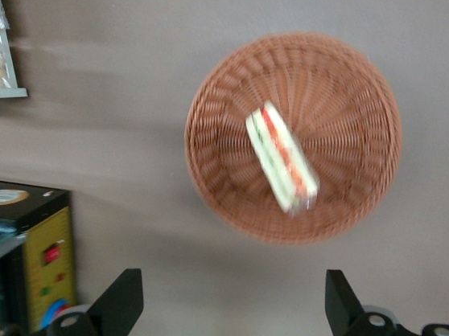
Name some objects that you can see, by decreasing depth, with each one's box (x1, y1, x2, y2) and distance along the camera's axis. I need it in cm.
- black and yellow box: [0, 182, 76, 333], 45.4 cm
- brown wicker basket: [185, 33, 402, 244], 44.7 cm
- wrapped sandwich: [245, 101, 319, 215], 37.1 cm

